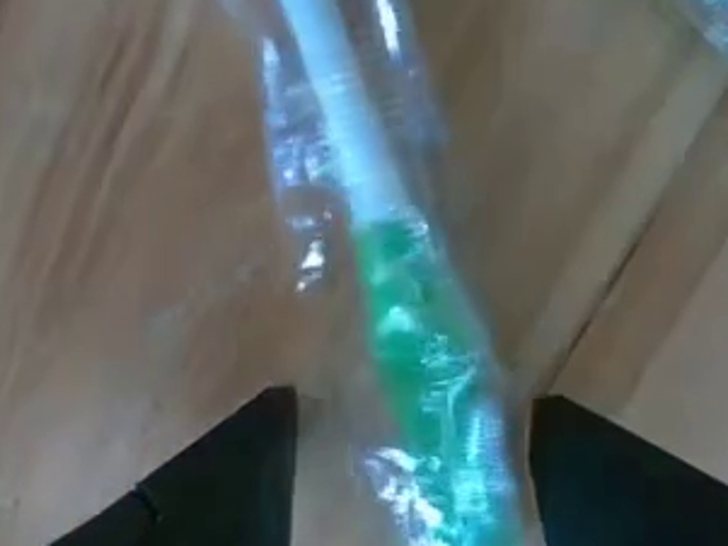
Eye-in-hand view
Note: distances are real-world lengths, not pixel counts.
(1) Distance of the spot at (601, 208) relative to the spot at (257, 37)? Tell me briefly.
Solution: Estimated: 4.9 centimeters.
(2) From the camera's point of view, is the spot at (151, 508) or the spot at (334, 426) farther away? Tell me briefly.
Solution: Looks like the spot at (334, 426).
(3) What distance separates the spot at (601, 208) from the camera? Tell me briefly.
Solution: Looks like 10.5 centimeters.
(4) I need the actual distance from the spot at (151, 508) to the spot at (460, 201), not the on-screen one. Tell me briefly.
Solution: Close to 5.4 centimeters.
(5) Judge whether the spot at (460, 201) lies more than 5 centimeters away from the camera.
Solution: Yep.
(6) Camera distance of the spot at (257, 37)? Tell me briefly.
Solution: The depth is 9.0 centimeters.
(7) How far does the spot at (330, 358) lie from the point of view of this shot? Tell me briefly.
Solution: Looks like 10.5 centimeters.
